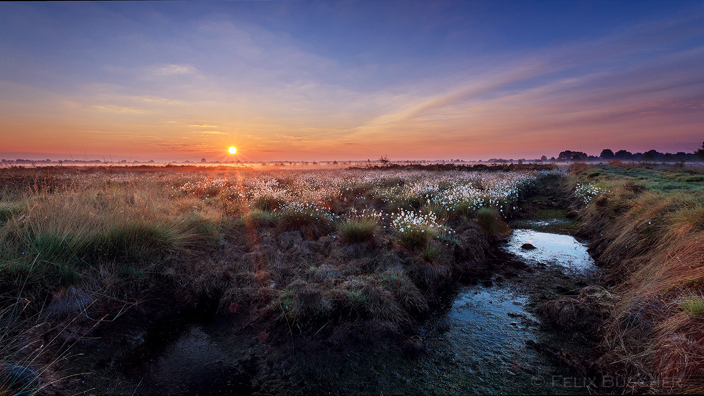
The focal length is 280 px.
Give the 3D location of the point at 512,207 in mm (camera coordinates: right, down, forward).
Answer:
(6980, 423, 12374)

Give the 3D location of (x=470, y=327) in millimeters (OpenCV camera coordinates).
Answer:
(1834, 2003, 4400)

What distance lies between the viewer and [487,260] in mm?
7219

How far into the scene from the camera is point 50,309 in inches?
151

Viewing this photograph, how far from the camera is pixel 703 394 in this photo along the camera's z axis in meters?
2.72

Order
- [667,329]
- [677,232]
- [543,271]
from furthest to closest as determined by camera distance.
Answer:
[543,271] > [677,232] > [667,329]

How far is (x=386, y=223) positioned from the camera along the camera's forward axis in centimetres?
945

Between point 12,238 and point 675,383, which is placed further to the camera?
point 12,238

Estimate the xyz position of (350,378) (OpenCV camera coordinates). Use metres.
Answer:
(-0.02, 2.11, 3.32)

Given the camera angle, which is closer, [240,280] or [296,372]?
[296,372]

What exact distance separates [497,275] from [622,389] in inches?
131

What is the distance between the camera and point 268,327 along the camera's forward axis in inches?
166

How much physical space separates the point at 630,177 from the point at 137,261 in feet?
84.5

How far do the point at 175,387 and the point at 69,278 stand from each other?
8.89 ft

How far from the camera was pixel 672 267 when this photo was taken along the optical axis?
14.4 feet

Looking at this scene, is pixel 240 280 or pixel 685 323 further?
pixel 240 280

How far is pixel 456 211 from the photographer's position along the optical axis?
10226 mm

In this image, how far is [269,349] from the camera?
12.5ft

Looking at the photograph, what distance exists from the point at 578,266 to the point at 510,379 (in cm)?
493

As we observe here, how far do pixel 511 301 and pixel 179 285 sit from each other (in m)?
6.04

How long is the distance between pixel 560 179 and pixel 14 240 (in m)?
33.0

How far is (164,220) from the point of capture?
627 centimetres

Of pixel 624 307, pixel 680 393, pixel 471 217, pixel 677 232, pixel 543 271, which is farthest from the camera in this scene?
pixel 471 217
